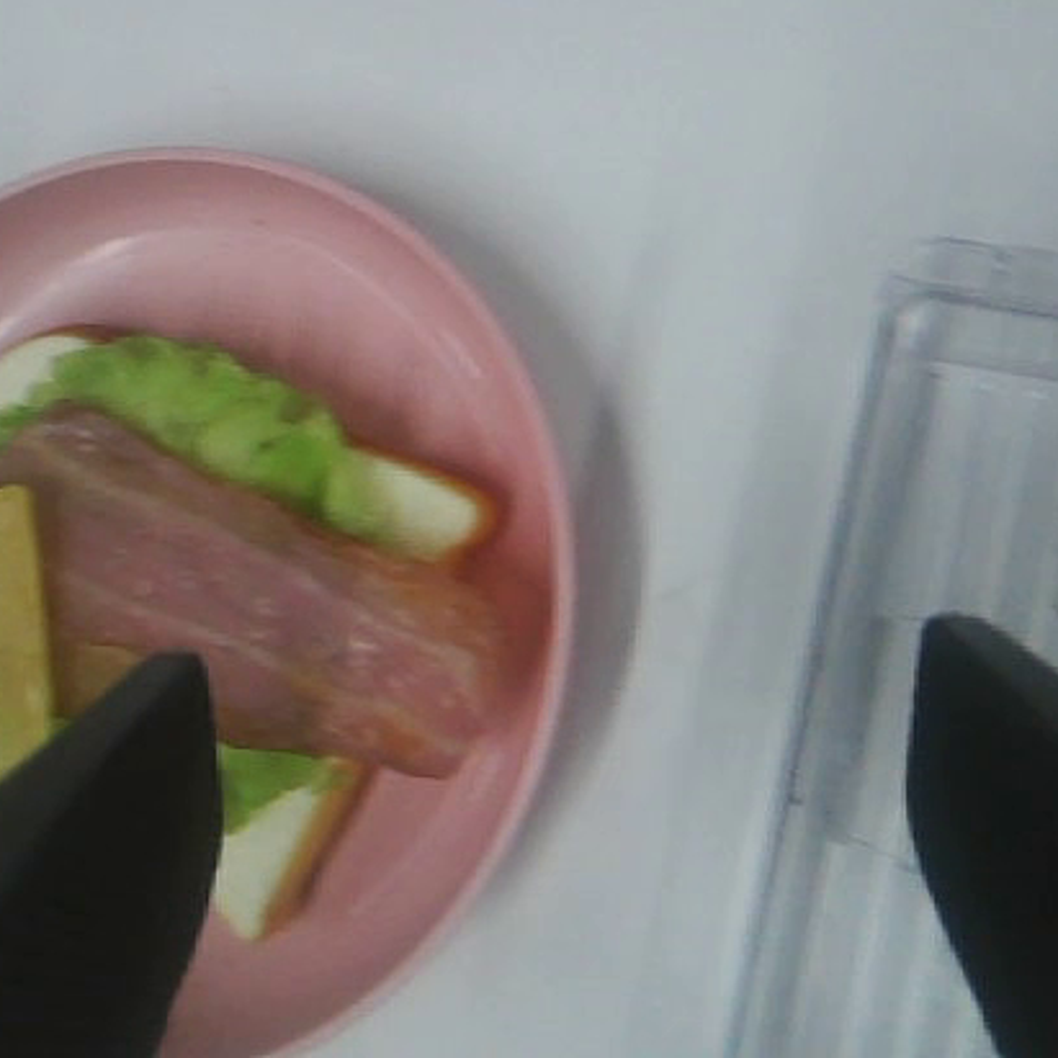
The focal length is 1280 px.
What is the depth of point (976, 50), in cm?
30.1
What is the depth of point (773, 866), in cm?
28.9
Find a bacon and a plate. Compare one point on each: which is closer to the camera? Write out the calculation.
Bacon: at (341, 647), depth ≈ 27.3 cm
Plate: at (256, 258), depth ≈ 31.8 cm
Comparison: 27.3 < 31.8
Answer: bacon
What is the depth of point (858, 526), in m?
0.293
